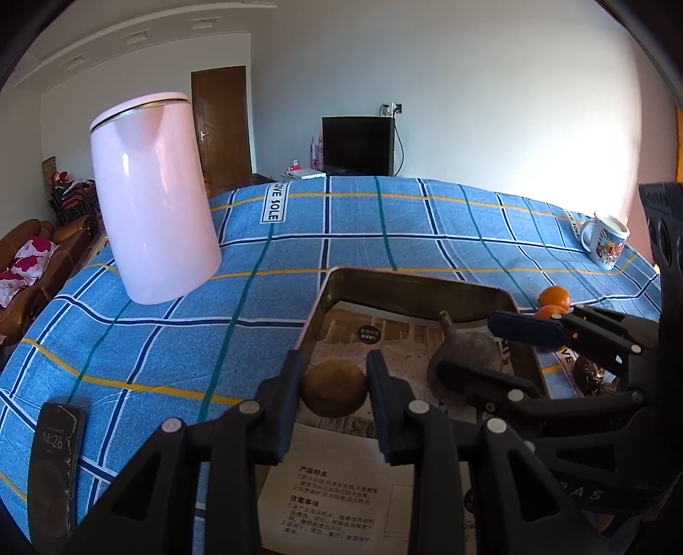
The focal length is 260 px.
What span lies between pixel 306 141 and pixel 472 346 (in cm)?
282.2

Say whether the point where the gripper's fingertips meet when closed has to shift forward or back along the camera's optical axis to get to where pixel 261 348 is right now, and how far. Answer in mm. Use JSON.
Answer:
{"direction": "forward", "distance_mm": 63}

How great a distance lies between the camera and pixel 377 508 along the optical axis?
100 millimetres

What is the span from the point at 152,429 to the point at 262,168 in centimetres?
424.7

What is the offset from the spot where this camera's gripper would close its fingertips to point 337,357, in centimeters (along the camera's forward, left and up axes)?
(5.7, -0.3, -1.3)

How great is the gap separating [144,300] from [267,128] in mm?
3722

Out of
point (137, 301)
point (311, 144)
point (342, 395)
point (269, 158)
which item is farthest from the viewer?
point (269, 158)

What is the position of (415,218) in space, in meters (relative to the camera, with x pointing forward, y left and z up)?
(0.359, -0.119, 0.108)

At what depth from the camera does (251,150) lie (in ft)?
12.21

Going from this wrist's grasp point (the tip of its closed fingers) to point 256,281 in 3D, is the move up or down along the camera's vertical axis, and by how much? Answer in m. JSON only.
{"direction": "up", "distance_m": 0.045}

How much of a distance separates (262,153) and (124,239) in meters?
3.97

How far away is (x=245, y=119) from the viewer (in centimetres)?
334.6

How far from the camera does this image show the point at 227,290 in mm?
254

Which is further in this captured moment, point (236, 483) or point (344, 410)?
point (344, 410)

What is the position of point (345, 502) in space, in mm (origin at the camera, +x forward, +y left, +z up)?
(104, -6, -110)

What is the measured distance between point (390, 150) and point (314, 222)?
134.4 cm

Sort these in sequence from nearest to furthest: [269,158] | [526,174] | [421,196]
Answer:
[421,196] < [526,174] < [269,158]

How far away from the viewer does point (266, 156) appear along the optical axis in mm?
3399

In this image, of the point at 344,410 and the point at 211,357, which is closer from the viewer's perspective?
the point at 344,410

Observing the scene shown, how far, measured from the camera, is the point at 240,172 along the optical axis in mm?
3795

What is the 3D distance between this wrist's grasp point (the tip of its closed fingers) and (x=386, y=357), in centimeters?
7.0

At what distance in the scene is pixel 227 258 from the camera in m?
0.31

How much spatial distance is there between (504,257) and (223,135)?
14.119 feet

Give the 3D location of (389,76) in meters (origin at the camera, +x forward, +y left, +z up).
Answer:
(1.286, -0.371, 1.454)

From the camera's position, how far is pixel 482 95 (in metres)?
0.89

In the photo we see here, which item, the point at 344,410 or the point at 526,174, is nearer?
the point at 344,410

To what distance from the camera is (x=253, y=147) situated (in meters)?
3.69
